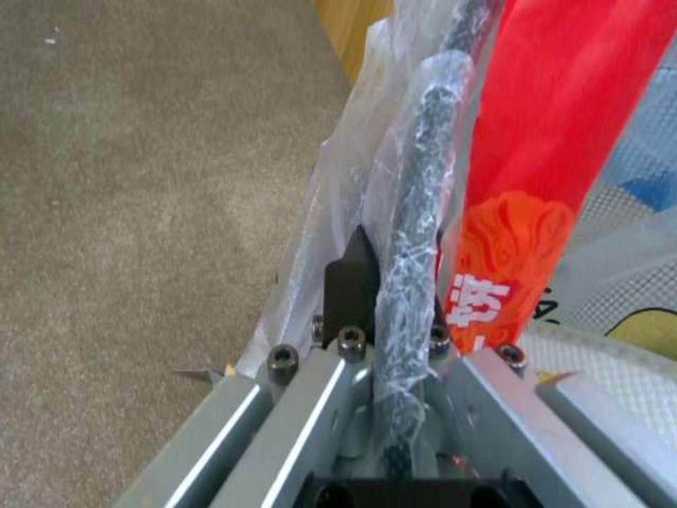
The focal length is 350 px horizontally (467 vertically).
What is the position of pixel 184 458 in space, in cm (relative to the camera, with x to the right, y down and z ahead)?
(-3.0, 3.0, 6.7)

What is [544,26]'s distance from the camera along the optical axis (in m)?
0.08

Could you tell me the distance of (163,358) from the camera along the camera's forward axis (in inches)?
15.66

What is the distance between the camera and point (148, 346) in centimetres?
39.7

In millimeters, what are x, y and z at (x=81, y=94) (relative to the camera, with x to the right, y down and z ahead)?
(-372, -178, 494)

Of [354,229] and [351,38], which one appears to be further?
[351,38]

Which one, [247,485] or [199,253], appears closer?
[247,485]

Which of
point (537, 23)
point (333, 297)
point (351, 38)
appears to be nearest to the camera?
point (537, 23)

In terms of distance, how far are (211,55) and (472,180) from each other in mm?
638

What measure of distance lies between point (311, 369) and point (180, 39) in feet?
2.16

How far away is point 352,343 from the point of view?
10.1 cm

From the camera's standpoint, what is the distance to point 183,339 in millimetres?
413

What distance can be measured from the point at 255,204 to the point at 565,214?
470 mm

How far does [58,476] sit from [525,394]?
420 millimetres

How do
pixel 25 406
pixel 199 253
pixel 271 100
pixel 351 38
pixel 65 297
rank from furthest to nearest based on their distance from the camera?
pixel 351 38 → pixel 271 100 → pixel 199 253 → pixel 65 297 → pixel 25 406

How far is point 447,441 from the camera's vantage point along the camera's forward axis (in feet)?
0.31

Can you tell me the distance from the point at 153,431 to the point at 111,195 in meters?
0.24

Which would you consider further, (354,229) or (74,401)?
(74,401)

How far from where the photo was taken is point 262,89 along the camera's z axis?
2.057ft

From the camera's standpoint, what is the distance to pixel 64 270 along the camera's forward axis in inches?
15.64

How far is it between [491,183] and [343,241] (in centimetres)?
6.1

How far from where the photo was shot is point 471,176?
0.10 m

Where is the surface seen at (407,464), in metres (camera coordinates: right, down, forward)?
(0.019, 0.041, 0.091)
